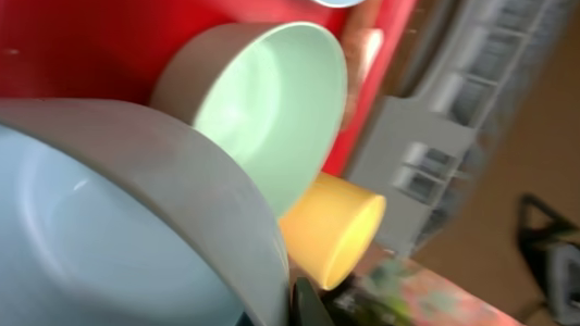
Comparing the spot at pixel 251,36 and the spot at pixel 416,37, the more distant object is the spot at pixel 416,37.
The distance from the camera to the spot at pixel 24,305 is 11.4 centimetres.
The spot at pixel 39,295 appears at a camera distance of 11.7 centimetres.
The segment joining the spot at pixel 416,37 and the spot at pixel 24,305 has a length of 41.0 centimetres.
Seen from the camera, the spot at pixel 54,283 lies at a depth of 12.2 centimetres.
The Euclidean distance from the spot at pixel 54,283 to the spot at pixel 387,177 measures 35.5 centimetres.
